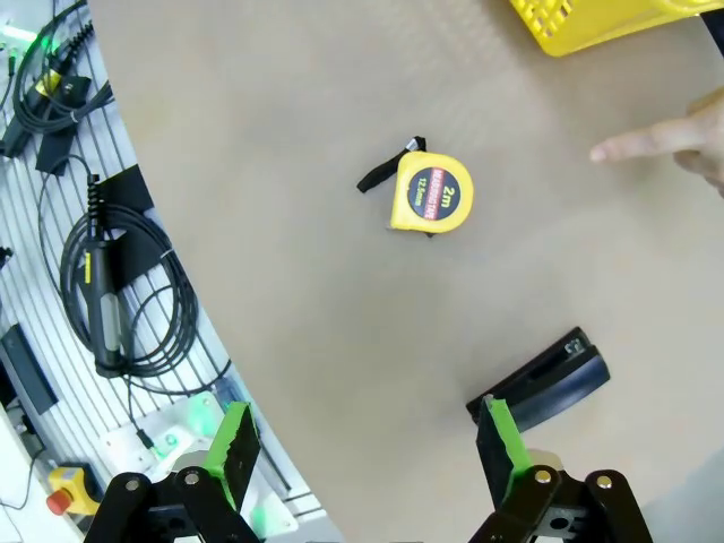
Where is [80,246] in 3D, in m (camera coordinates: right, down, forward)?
(-0.385, -0.049, 0.468)

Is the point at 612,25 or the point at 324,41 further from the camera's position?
the point at 324,41

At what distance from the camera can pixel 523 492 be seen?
0.083m

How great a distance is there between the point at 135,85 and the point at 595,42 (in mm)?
414

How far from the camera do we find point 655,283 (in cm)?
30.7

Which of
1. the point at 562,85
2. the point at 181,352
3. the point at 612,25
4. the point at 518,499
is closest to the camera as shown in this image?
the point at 518,499

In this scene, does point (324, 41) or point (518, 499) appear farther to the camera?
point (324, 41)

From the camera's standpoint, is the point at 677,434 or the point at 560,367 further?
the point at 677,434

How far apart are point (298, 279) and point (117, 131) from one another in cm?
37.4

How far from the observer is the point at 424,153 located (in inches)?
11.31

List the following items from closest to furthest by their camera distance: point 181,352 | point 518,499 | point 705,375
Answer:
1. point 518,499
2. point 705,375
3. point 181,352

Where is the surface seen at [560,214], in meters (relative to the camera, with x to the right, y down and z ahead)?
(0.162, -0.055, 0.306)

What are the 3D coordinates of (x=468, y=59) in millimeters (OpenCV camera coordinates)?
(87, -181, 293)

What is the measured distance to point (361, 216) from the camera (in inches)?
12.44

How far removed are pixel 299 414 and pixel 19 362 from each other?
1.758 feet

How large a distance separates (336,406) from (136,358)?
0.329 meters

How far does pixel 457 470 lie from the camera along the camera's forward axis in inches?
13.40

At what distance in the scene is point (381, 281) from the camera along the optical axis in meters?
0.322

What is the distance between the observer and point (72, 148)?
0.465m

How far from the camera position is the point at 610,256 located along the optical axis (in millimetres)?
307

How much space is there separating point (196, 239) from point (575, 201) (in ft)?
1.044

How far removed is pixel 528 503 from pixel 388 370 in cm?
25.4

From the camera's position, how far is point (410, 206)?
0.291 meters
